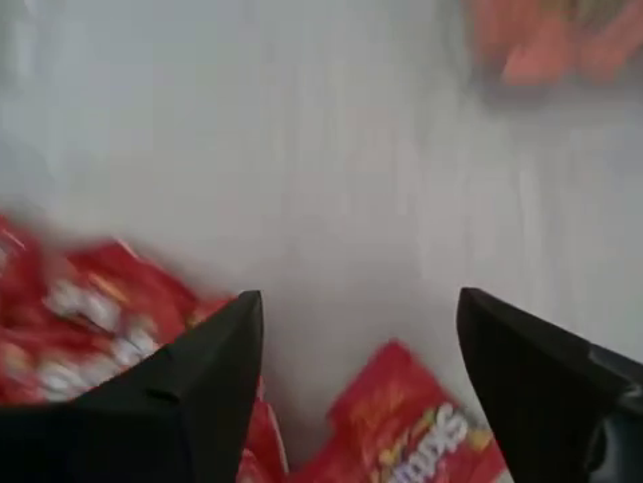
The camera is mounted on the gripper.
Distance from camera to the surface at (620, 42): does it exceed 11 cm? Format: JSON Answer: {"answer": true}
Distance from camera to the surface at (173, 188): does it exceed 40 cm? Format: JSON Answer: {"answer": false}
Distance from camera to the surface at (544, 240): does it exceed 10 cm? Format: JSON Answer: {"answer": true}
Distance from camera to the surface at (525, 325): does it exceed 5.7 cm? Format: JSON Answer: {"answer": true}
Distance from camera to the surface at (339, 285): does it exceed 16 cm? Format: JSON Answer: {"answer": true}
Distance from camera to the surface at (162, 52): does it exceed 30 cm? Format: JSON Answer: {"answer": false}
